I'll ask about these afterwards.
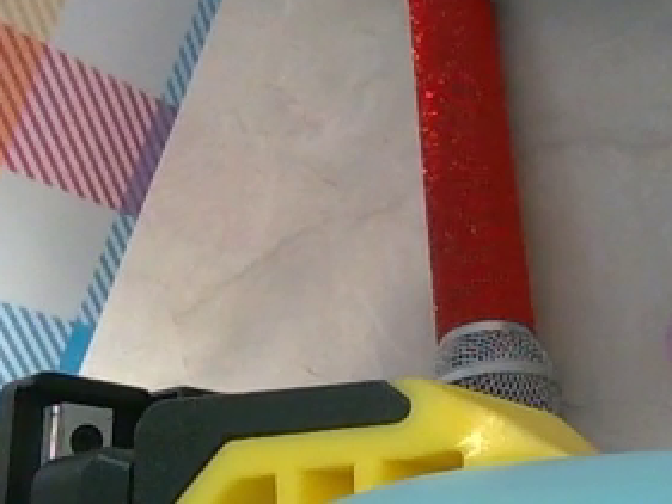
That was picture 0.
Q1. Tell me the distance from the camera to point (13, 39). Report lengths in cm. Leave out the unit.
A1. 65.3

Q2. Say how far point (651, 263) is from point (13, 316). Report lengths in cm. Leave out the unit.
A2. 48.6

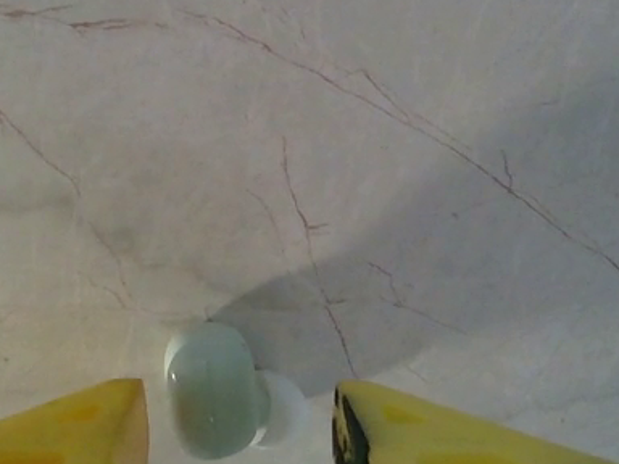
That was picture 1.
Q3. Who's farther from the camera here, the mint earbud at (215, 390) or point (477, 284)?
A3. point (477, 284)

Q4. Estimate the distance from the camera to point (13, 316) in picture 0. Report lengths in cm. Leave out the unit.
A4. 68.6

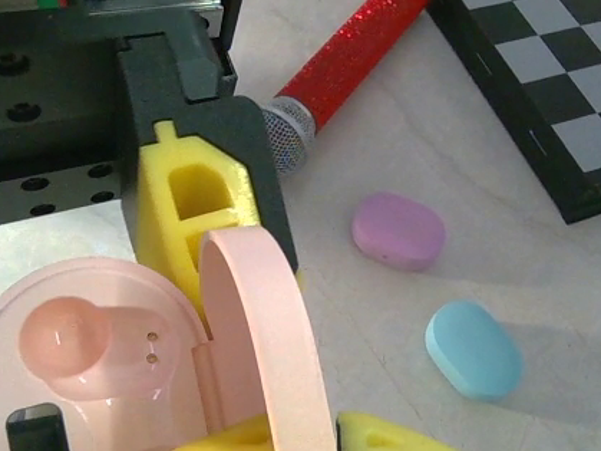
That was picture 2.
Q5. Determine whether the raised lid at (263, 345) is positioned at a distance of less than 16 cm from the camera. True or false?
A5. true

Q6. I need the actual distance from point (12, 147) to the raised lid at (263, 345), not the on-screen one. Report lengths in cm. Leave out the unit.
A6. 8.7

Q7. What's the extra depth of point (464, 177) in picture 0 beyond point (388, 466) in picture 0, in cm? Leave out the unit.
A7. 27.1

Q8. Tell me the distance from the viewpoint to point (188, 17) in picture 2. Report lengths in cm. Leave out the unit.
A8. 11.2

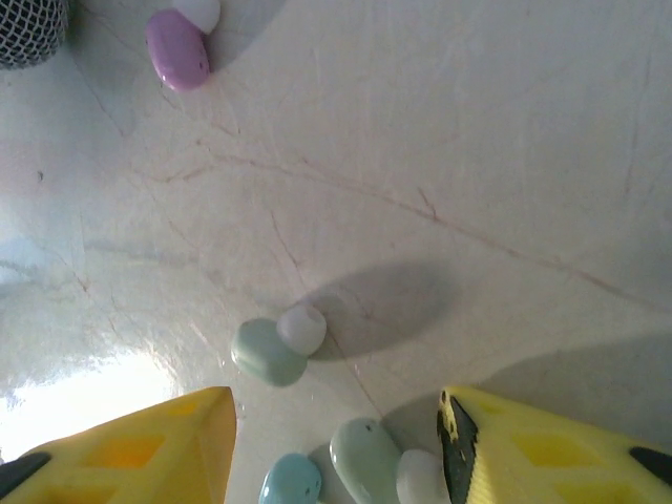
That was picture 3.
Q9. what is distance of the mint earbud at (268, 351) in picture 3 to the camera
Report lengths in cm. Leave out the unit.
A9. 10.3

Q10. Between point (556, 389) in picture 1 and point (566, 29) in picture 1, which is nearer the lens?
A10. point (566, 29) in picture 1

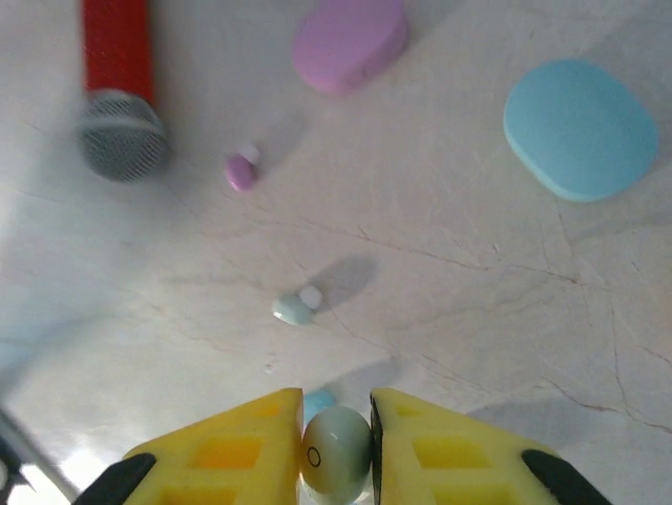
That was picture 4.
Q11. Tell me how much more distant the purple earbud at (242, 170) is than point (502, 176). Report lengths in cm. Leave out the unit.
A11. 4.2

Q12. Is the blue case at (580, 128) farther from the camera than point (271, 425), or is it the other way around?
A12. blue case at (580, 128)

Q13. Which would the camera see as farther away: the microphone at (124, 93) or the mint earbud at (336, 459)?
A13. microphone

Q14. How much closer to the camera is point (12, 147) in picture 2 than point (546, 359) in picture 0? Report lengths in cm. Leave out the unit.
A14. 21.4

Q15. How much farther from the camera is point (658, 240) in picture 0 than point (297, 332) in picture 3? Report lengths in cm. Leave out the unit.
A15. 24.5

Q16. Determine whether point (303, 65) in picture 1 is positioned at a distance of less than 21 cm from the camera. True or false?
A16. true

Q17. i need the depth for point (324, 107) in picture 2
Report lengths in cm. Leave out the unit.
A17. 39.0

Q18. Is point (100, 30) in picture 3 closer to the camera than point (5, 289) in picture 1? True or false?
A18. false

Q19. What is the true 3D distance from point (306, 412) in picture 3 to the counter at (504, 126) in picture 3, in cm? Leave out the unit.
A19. 8.8

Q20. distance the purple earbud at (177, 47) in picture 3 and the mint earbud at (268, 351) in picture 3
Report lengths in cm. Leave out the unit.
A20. 8.3

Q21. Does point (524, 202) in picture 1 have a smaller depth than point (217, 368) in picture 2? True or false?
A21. false

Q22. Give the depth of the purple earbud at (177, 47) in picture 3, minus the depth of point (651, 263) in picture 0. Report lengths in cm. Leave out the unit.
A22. -23.6

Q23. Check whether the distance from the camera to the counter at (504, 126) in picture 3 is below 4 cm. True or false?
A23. false

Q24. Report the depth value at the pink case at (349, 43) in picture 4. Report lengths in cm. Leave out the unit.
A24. 19.6

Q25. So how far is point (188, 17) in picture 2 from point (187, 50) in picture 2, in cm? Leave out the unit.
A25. 0.8

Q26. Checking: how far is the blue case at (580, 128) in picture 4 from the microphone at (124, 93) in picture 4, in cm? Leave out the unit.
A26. 23.6

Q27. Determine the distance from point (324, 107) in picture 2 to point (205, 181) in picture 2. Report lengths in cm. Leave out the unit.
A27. 29.2

